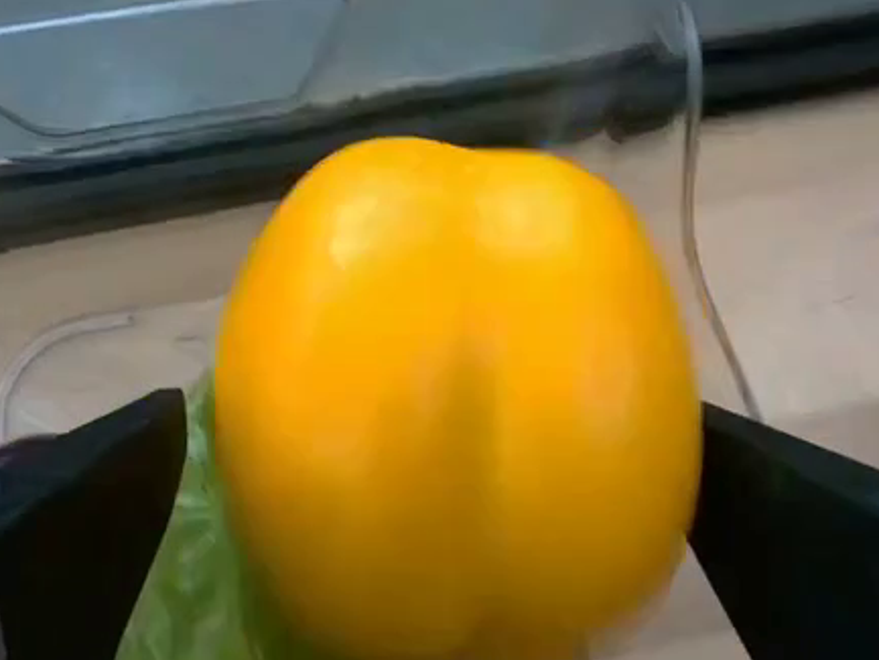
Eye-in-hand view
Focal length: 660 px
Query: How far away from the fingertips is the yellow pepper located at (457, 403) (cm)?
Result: about 2.9 cm
